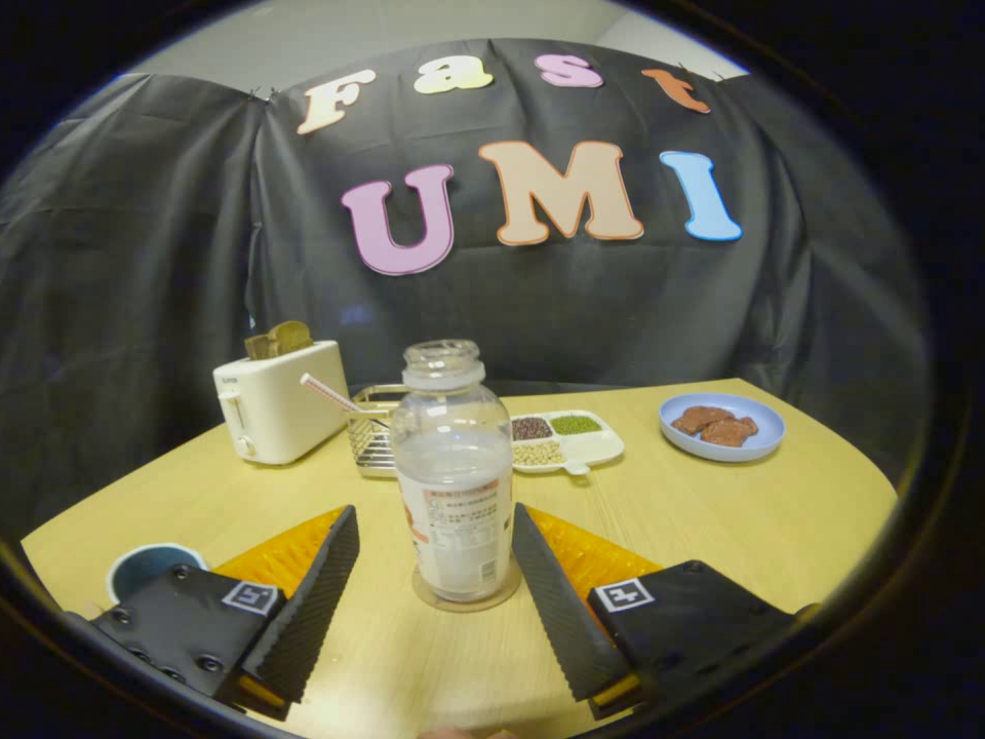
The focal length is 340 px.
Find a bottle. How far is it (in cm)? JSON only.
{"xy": [452, 472], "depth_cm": 14.1}
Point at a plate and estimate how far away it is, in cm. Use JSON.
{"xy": [677, 434], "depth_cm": 31.9}
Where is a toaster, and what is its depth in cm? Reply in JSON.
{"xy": [281, 402], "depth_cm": 41.0}
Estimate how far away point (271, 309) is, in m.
0.91
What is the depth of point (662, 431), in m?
0.37
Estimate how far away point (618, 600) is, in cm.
5.7
